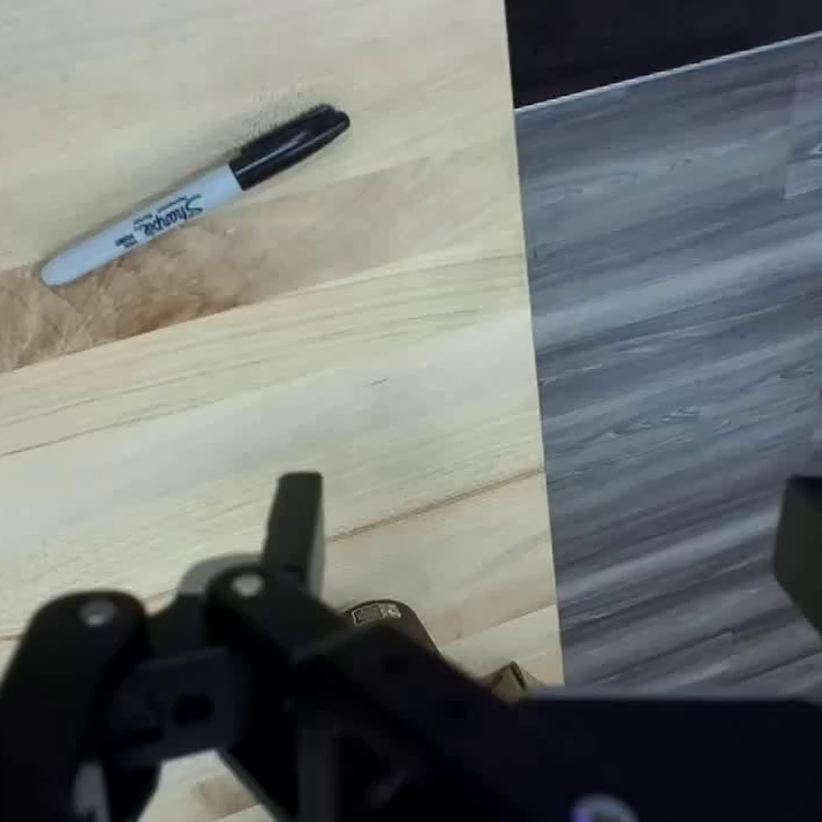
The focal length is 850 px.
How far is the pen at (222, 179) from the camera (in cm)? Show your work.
Actual size ≈ 13.8 cm
Edge pixels: (40, 281), (344, 113)
Apparent size = √((344 - 40)² + (281 - 113)²) = 347 px
Distance = focal length × actual size / apparent size = 850 × 13.8 / 347 = 33.8 cm
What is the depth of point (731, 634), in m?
2.15
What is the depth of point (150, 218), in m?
0.33
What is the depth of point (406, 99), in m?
0.35
